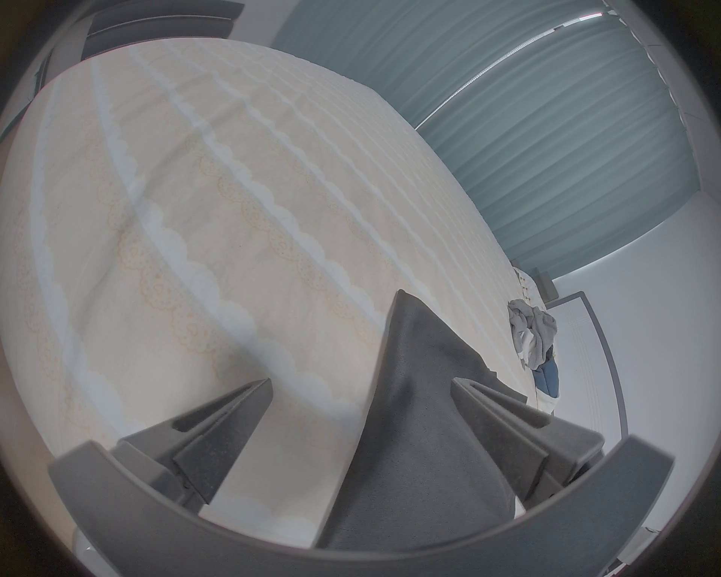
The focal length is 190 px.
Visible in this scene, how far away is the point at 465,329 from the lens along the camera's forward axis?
259mm

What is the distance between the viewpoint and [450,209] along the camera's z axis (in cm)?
47.8

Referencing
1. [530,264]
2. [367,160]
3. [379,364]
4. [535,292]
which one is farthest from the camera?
[530,264]

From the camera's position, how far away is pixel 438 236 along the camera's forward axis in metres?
0.32

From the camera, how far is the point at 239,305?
96mm

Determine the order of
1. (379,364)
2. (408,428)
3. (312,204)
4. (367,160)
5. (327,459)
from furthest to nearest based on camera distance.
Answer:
(367,160) → (312,204) → (379,364) → (408,428) → (327,459)

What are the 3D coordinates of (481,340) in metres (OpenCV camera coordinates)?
(0.205, 0.086, 0.288)

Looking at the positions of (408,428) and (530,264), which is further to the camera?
(530,264)

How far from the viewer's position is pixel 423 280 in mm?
230

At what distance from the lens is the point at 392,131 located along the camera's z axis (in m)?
0.48

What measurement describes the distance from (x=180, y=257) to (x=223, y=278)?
2.7cm

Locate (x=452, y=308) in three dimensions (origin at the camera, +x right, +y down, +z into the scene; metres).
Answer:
(0.130, 0.026, 0.254)

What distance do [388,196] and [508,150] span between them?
144.7cm

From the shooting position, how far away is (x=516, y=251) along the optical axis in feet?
4.45

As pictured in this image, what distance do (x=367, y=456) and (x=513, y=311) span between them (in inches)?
25.62

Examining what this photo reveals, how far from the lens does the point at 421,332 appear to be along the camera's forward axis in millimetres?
165

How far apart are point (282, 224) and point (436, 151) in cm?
154.1

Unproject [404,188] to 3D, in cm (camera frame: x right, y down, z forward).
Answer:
(7.9, -17.5, 31.3)

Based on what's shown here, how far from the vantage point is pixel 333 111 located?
281 mm

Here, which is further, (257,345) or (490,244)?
(490,244)

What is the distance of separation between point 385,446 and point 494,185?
166.1 centimetres

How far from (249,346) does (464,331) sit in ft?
0.87

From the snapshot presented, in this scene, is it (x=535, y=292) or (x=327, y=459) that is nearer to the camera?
(x=327, y=459)
